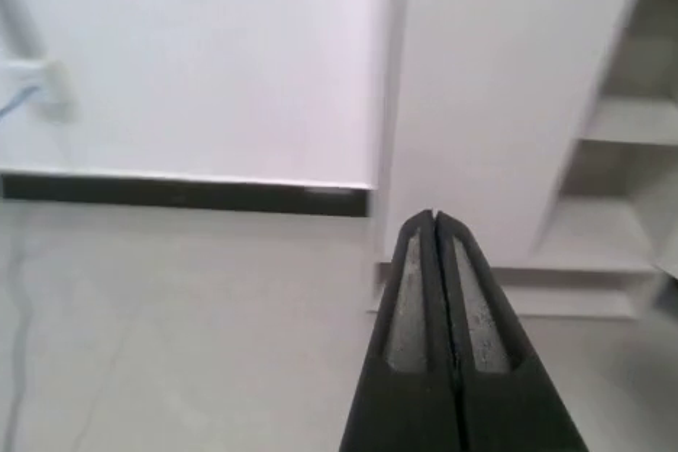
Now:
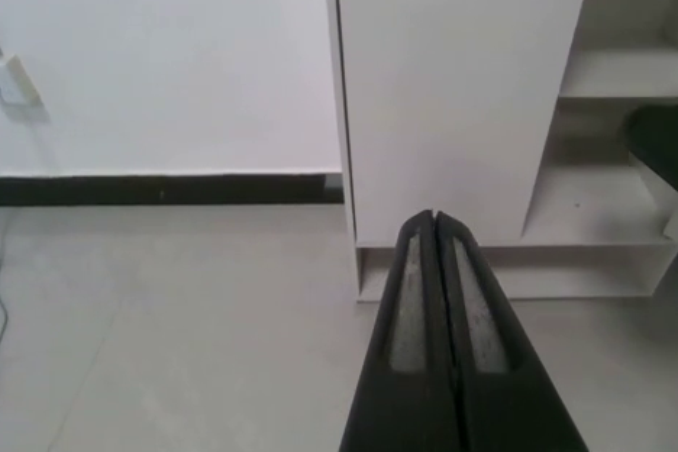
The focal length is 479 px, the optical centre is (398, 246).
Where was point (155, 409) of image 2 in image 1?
[181, 406]
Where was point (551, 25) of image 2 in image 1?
[581, 83]
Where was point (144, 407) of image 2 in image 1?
[169, 405]
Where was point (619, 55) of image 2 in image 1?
[626, 103]
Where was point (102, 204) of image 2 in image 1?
[120, 204]
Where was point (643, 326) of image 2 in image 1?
[630, 346]
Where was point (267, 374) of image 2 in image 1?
[287, 377]
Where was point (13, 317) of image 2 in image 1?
[35, 312]
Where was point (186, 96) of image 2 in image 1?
[218, 107]
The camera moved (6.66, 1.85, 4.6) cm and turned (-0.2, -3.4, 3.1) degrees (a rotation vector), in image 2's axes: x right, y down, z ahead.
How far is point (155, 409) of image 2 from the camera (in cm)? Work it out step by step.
In image 1: (181, 406)
Lens distortion: small
Corrected for the turn = (181, 406) rotated by (0.2, 3.4, -3.1) degrees = (223, 411)
Parallax in x = 223 - 155 = 68 px
Pixels from centre = 223 - 398 = -175 px
Depth = (focal length * move right - pixels from centre * move ahead) / parallax = (479 * 6.66 - (-175) * 4.6) / 68 = (3190.14 - (-805)) / 68 = 3995.14 / 68 = 58.8 cm
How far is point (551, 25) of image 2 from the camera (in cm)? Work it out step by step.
In image 1: (581, 83)
Lens distortion: small
Corrected for the turn = (581, 83) rotated by (0.2, 3.4, -3.1) degrees = (605, 66)
Parallax in x = 605 - 551 = 54 px
Pixels from centre = 605 - 398 = 207 px
Depth = (focal length * move right - pixels from centre * move ahead) / parallax = (479 * 6.66 - 207 * 4.6) / 54 = (3190.14 - 952.2) / 54 = 2237.94 / 54 = 41.4 cm
